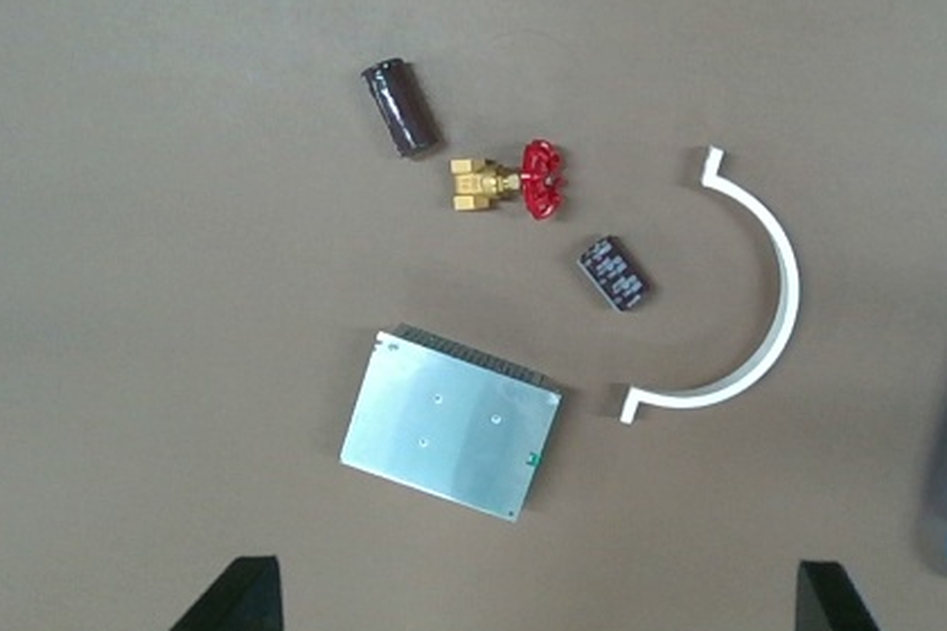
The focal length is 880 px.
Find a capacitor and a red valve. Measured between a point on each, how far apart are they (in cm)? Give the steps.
Capacitor: at (400, 107), depth ≈ 57.3 cm
Red valve: at (515, 179), depth ≈ 57.9 cm
Gap across the image ≈ 8.8 cm
Depth gap = 57.9 − 57.3 = 0.6 cm
Distance = √(gap across the image² + depth gap²) = √(8.8² + 0.6²) = 8.8 cm
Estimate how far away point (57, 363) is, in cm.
63.0
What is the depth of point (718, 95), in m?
0.592
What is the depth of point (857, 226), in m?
0.604
